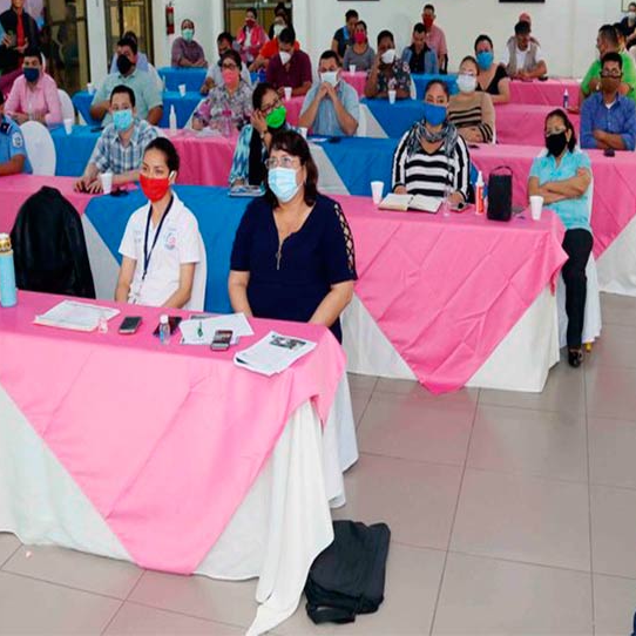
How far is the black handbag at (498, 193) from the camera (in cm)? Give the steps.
Edge pixels: (500, 165), (499, 221)
True size across the line of sight ≈ 27.1 cm
Size in the image = sqrt((500 - 499)^2 + (221 - 165)^2) = 56 px
Focal length ≈ 970 px
Distance from the camera = focal length * true size / size in the image = 970 * 27.1 / 56 = 469.4 cm
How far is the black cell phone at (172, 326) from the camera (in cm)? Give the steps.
Edge pixels: (155, 336), (180, 316)
True size across the line of sight ≈ 11.4 cm
Size in the image = sqrt((180 - 155)^2 + (336 - 316)^2) = 32 px
Distance from the camera = focal length * true size / size in the image = 970 * 11.4 / 32 = 345.6 cm
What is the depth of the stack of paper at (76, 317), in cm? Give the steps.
Edge pixels: (34, 318), (107, 329)
True size across the line of sight ≈ 26.5 cm
Size in the image = sqrt((107 - 34)^2 + (329 - 318)^2) = 74 px
Distance from the camera = focal length * true size / size in the image = 970 * 26.5 / 74 = 347.4 cm
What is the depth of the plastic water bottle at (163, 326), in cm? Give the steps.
Edge pixels: (163, 314), (164, 343)
True size across the line of sight ≈ 9.9 cm
Size in the image = sqrt((164 - 163)^2 + (343 - 314)^2) = 29 px
Distance from the camera = focal length * true size / size in the image = 970 * 9.9 / 29 = 331.1 cm
